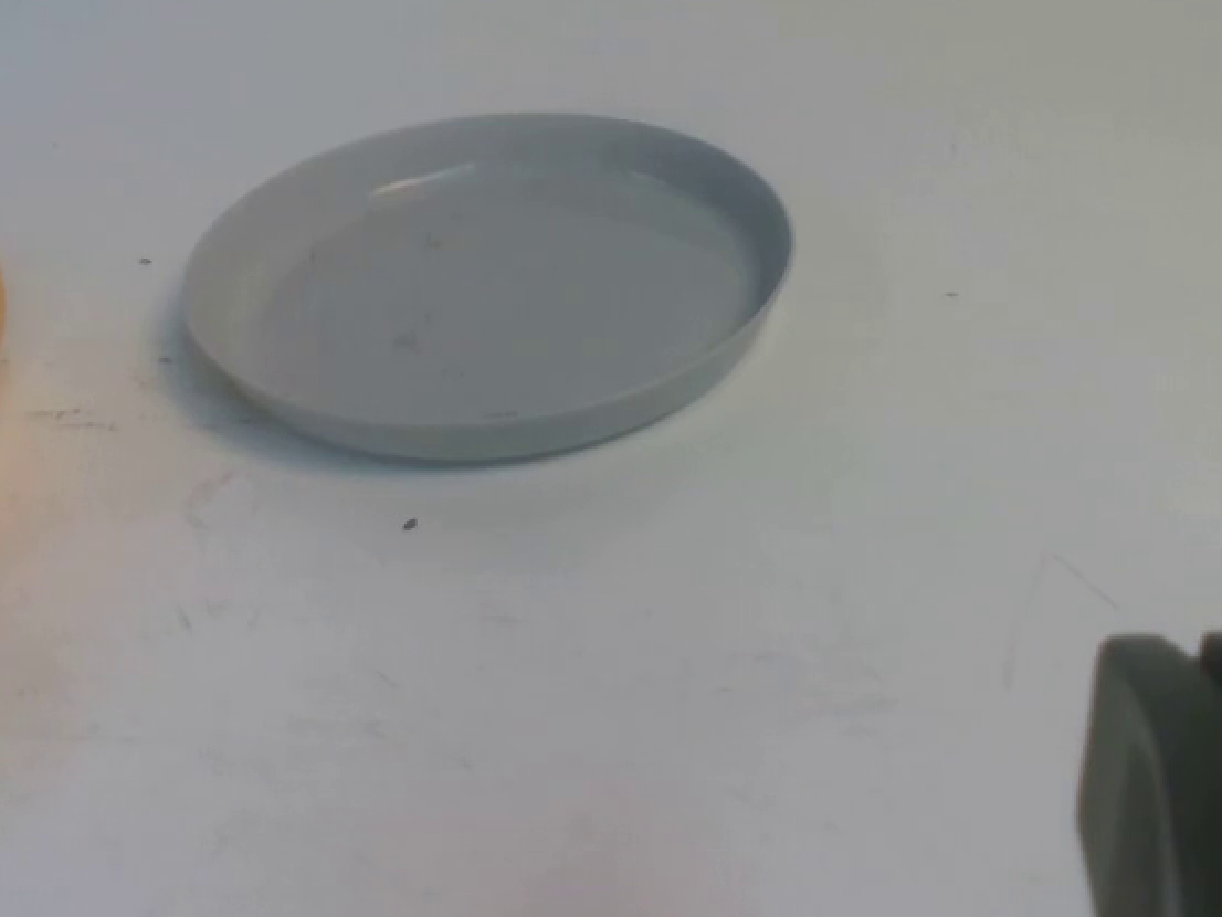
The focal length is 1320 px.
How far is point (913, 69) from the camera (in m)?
0.550
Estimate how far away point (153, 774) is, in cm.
28.1
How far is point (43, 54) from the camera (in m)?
0.569
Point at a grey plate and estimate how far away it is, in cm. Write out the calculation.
Position in the image: (491, 286)
Opposite edges: (186, 313), (785, 263)
Size in the image = sqrt((785 - 186)^2 + (313 - 263)^2) = 601 px
True size: about 18.1 cm
Depth = focal length * true size / size in the image = 1320 * 18.1 / 601 = 39.8 cm
